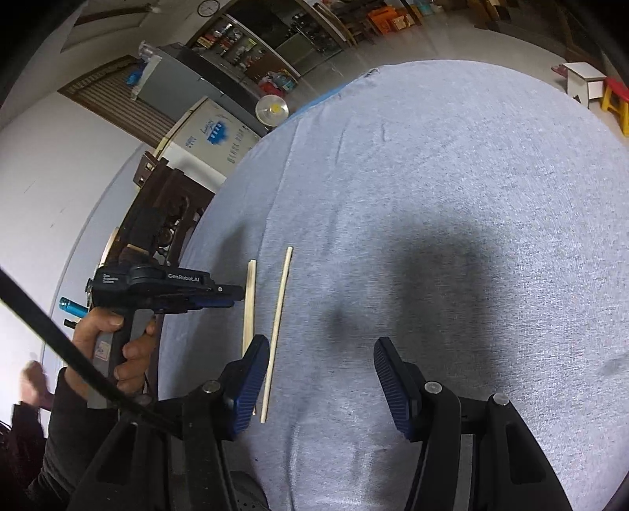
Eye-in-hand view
1. Quick check: how far is the lone chopstick at (x=276, y=322) from the bundled chopsticks at (x=249, y=299)? Tell me briefly.
0.068 m
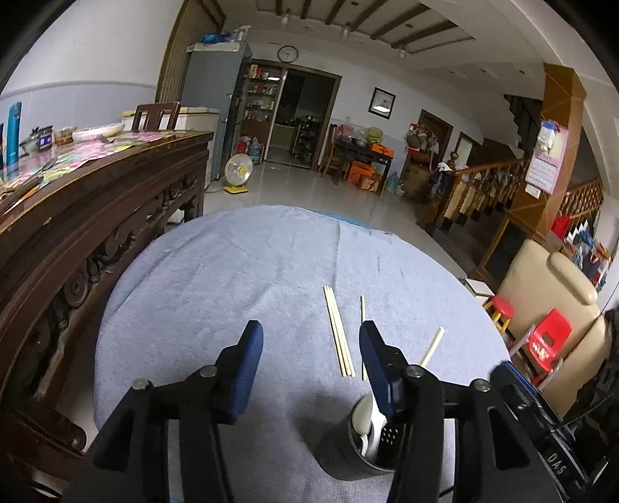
2. Quick check: how far is the point at (x=252, y=238) from the loose chopsticks at (x=338, y=333)? Tell me briefly.
0.300 m
